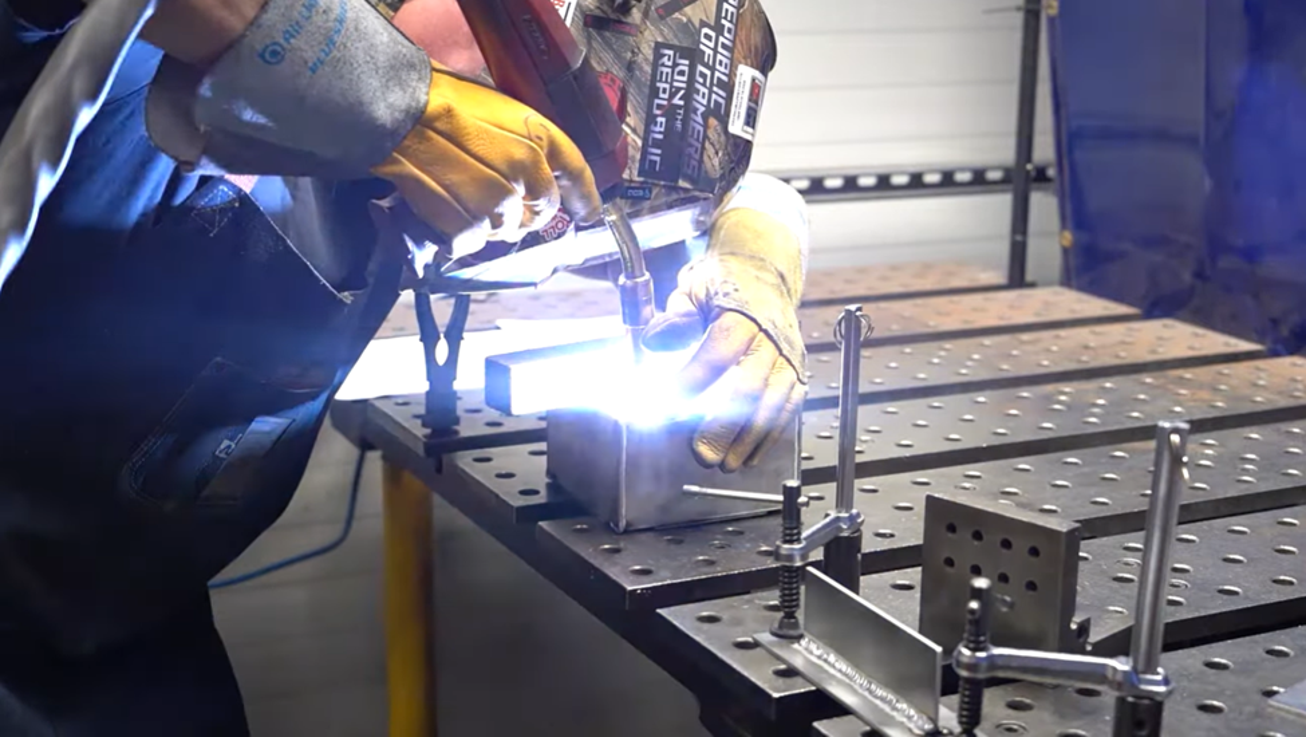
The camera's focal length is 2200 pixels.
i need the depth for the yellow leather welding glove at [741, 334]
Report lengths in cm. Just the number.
202.5
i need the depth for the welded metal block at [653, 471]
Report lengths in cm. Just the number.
194.5
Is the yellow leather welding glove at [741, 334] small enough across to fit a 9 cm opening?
no
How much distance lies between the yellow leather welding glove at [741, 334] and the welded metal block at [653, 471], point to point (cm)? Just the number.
16.7
